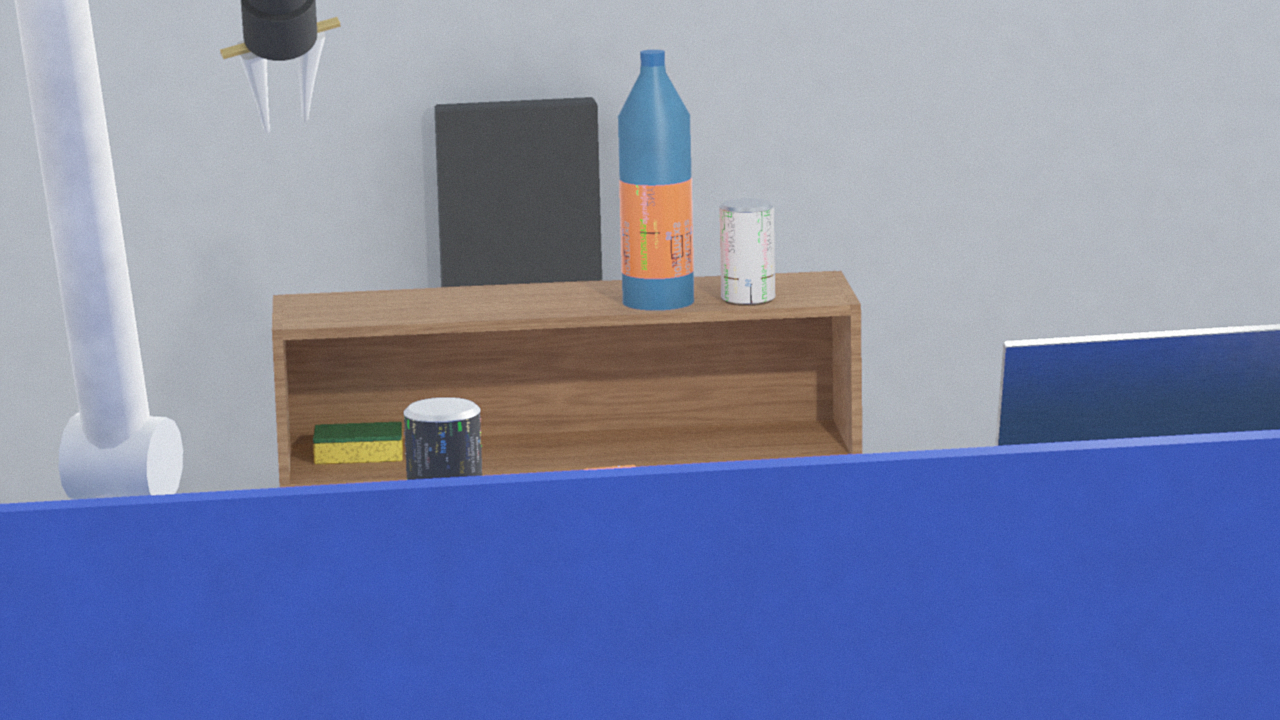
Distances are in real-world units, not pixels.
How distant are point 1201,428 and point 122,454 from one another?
2.962ft

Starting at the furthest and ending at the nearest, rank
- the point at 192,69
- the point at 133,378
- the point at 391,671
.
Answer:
the point at 192,69
the point at 133,378
the point at 391,671

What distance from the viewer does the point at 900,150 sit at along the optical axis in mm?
6738

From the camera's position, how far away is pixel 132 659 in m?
2.648

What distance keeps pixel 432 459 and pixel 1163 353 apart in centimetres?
63.9

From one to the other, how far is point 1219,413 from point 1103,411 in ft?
0.330

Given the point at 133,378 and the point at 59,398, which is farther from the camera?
the point at 59,398

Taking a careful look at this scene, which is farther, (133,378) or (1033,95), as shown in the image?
(1033,95)

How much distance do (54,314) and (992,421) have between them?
1642 millimetres

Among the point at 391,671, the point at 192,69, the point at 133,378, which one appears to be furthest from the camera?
the point at 192,69

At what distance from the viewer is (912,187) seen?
22.167ft

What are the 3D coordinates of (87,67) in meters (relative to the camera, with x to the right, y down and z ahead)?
(-0.446, -0.236, 3.160)

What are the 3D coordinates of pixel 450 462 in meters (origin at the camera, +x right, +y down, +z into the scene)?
(-0.164, 0.089, 3.380)

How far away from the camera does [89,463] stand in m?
3.296

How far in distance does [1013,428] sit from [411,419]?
1.737 feet

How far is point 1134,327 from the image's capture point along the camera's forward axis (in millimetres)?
6852

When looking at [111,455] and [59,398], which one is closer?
[111,455]

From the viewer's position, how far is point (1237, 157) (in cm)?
679.1

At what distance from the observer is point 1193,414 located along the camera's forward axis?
3244 millimetres

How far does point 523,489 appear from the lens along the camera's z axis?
8.701ft

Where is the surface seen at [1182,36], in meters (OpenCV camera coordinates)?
(0.933, -0.557, 6.729)

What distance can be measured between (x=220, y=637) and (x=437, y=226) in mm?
4074

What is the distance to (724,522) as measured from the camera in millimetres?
2676
